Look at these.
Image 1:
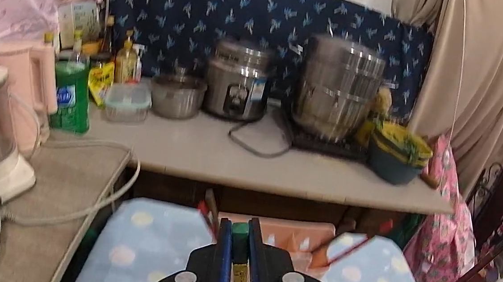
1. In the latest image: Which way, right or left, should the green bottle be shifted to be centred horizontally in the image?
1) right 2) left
1) right
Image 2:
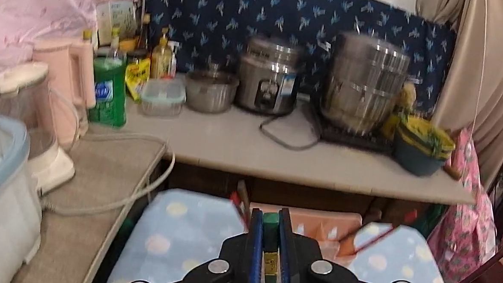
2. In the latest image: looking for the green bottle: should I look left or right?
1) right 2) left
2) left
